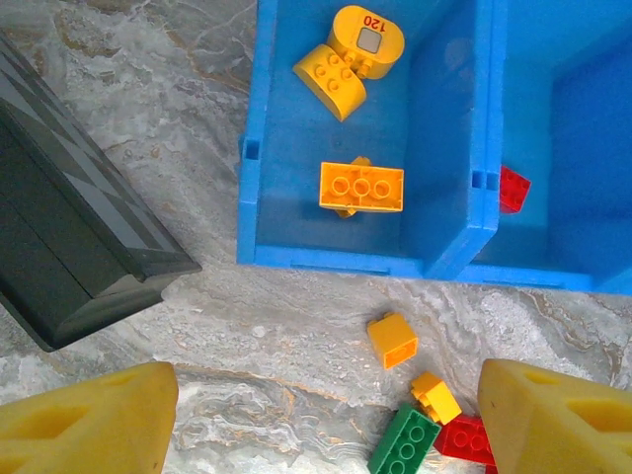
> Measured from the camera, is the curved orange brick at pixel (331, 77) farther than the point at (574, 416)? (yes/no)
Yes.
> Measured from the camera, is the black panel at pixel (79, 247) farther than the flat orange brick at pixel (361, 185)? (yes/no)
No.
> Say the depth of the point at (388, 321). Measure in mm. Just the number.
331
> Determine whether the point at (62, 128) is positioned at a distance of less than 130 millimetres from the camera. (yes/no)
No.
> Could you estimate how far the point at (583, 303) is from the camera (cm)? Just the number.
38.3
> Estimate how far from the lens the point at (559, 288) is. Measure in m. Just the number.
0.322
